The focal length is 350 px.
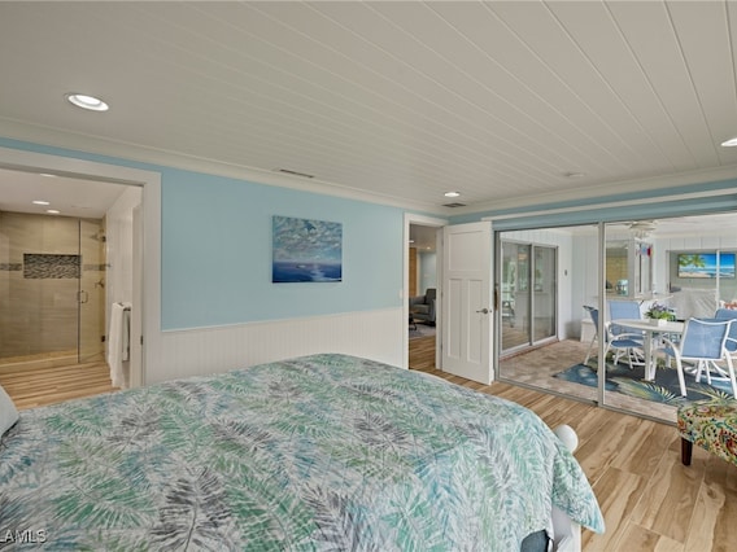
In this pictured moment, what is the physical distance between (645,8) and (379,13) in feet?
2.88

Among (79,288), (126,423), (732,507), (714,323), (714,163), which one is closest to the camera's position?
(126,423)

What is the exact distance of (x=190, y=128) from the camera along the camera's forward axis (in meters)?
2.23

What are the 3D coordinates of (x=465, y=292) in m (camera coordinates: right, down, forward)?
(1.30, 0.22, 4.73)

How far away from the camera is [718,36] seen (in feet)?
4.23

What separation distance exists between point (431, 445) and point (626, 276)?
6.24 meters

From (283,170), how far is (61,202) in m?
3.48

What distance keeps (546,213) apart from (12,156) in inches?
179

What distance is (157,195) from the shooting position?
268 cm

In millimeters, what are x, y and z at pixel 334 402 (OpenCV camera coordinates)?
(-168, 627, 1752)

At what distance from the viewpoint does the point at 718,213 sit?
9.90 feet

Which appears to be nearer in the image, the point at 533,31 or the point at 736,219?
the point at 533,31

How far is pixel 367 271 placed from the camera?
13.5 feet

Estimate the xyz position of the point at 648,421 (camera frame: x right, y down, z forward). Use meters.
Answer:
(2.69, 1.40, 3.37)

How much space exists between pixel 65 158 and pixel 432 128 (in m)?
2.38

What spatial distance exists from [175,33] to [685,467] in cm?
402

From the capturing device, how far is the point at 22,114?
2036 millimetres

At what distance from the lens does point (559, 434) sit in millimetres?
1755

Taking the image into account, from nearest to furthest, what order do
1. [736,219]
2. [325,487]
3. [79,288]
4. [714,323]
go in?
1. [325,487]
2. [714,323]
3. [736,219]
4. [79,288]

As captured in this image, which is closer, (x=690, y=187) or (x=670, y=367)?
(x=690, y=187)

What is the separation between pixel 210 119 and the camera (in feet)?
6.85

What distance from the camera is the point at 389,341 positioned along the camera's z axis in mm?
4372

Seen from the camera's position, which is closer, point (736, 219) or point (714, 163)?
point (714, 163)
